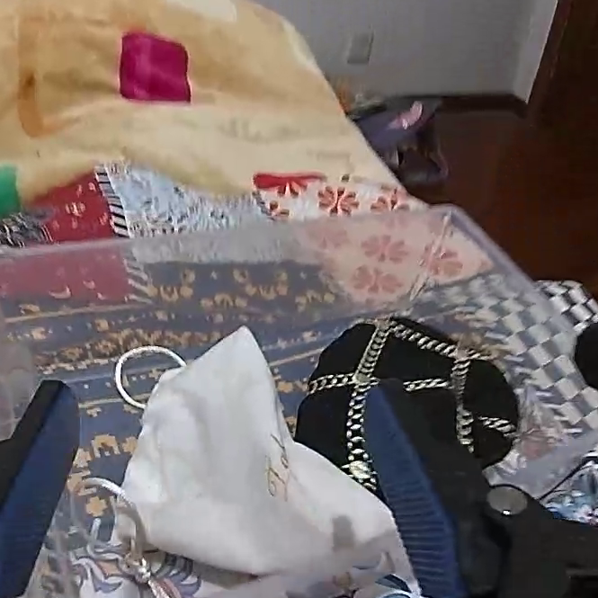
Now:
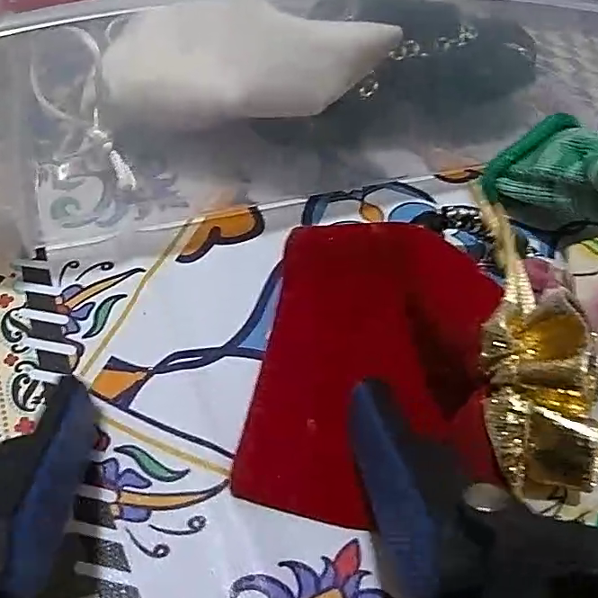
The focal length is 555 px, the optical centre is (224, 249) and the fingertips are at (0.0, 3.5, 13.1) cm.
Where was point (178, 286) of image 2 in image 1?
out of view
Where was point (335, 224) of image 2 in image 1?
out of view
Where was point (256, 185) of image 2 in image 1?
[265, 584]
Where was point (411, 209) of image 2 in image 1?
out of view
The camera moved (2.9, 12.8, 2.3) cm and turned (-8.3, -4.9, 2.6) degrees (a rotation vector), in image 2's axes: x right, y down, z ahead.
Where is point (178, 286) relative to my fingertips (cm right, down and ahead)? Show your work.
Match in image 1: out of view, so can't triangulate
Depth by eye ~ 15.4 cm
Right of the camera = (x - centre x) * depth / focal length = (178 - 224) * 15.4 / 555 = -1.3 cm
Down from the camera = (y - centre y) * depth / focal length = (286 - 249) * 15.4 / 555 = 1.0 cm
Offset = (right, down, depth) - fingertips = (-1.3, 1.0, 15.4) - (0.0, 3.5, 13.1) = (-1.3, -2.5, 2.3) cm
Would closing now pinch that exact spot? no
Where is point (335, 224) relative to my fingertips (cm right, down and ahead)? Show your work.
Match in image 1: out of view, so can't triangulate
Depth by eye ~ 15.7 cm
Right of the camera = (x - centre x) * depth / focal length = (335 - 224) * 15.7 / 555 = 3.1 cm
Down from the camera = (y - centre y) * depth / focal length = (224 - 249) * 15.7 / 555 = -0.7 cm
Offset = (right, down, depth) - fingertips = (3.1, -0.7, 15.7) - (0.0, 3.5, 13.1) = (3.1, -4.2, 2.6) cm
Would closing now pinch that exact spot? no
